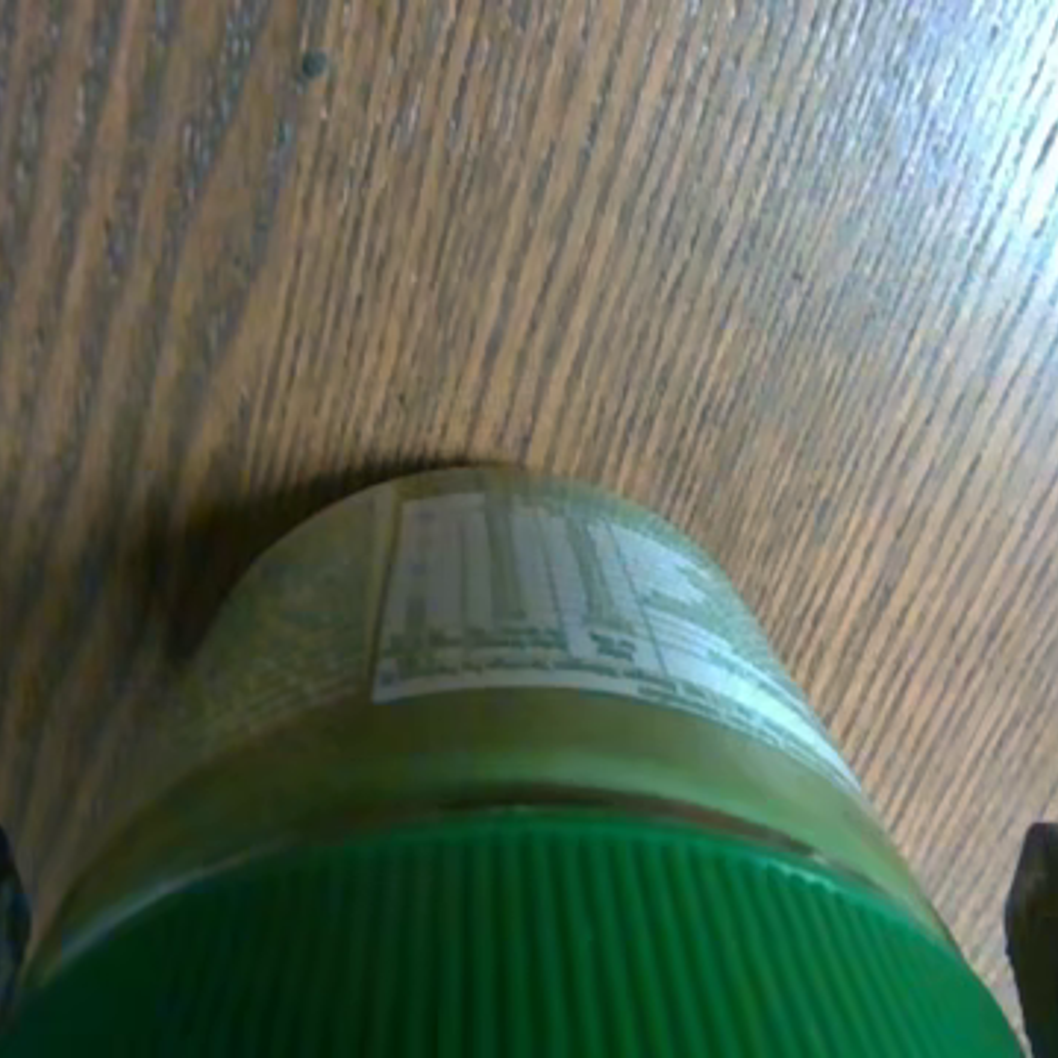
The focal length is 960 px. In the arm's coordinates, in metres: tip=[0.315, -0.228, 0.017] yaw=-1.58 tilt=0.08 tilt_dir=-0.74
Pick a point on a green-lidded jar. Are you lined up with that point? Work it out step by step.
Green-lidded jar: at (515, 841)
Spot straight below the gripper: (511, 730)
Gap right in the picture ≈ -0.002 m
Gap up in the picture ≈ 0.034 m, after correcting for the viewing angle (in raw pixels, the point is below the landing spot)
Picture right, in the arm's axes = (cos(yaw), sin(yaw)) = (cos(-1.58), sin(-1.58)) = (-0.009, -1.000)
Picture up, in the arm's axes = (-sin(yaw), cos(yaw)) = (1.000, -0.009)
Move = gap right × picture right + gap up × picture up = -0.002 × (-0.009, -1.000) + 0.034 × (1.000, -0.009) = (0.034, 0.002) m
New position = tip + move = (0.315, -0.228) + (0.034, 0.002) = (0.349, -0.226) m
Distance to move = √(0.034² + 0.002²) = 0.034 m
Lined up (within 0.02 m)? 0.034 ≥ 0.02, so no
